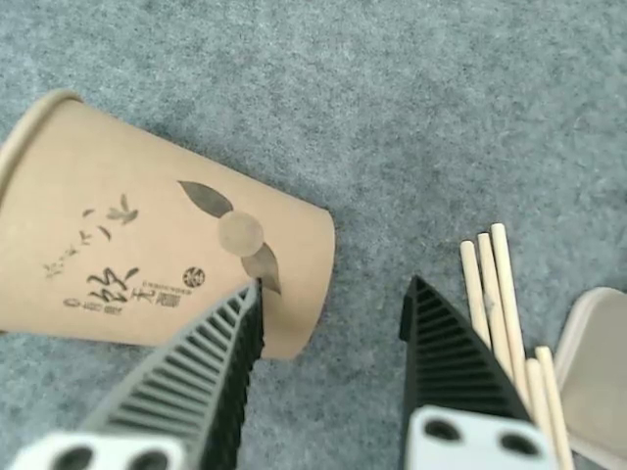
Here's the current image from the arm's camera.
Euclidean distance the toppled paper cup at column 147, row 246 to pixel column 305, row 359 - 3.4 in
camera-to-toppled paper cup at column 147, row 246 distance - 4.8 in
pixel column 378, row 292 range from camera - 7.5 in
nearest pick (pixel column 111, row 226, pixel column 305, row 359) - pixel column 111, row 226
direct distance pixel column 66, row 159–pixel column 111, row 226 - 0.8 in
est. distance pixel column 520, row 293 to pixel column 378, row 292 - 2.6 in
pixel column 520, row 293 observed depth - 7.9 in
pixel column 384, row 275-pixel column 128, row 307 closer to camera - pixel column 128, row 307
